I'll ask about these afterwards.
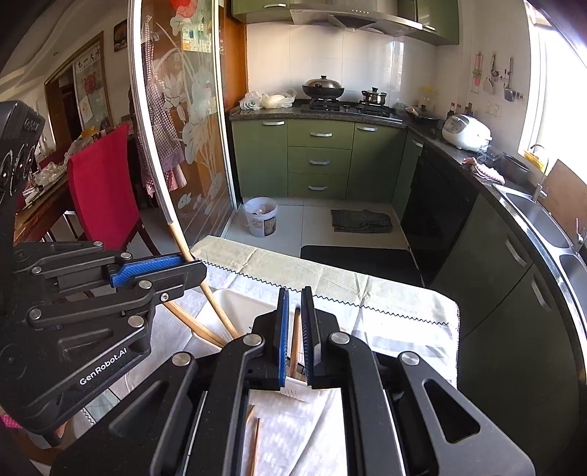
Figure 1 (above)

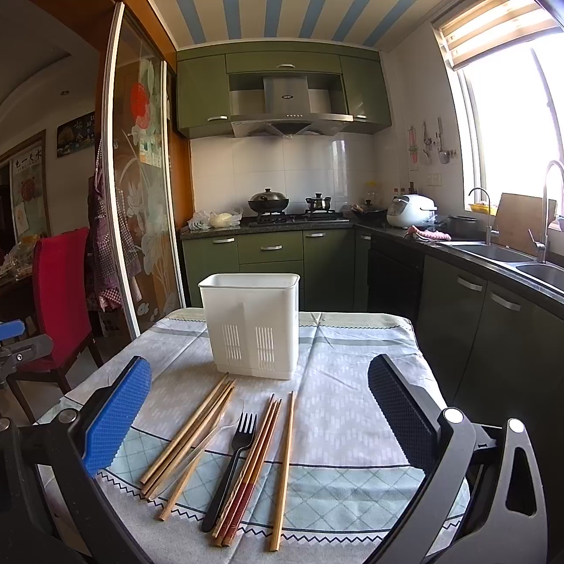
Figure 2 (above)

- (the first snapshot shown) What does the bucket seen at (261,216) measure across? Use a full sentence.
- From the image, the width of the bucket seen at (261,216) is estimated at 0.22 m.
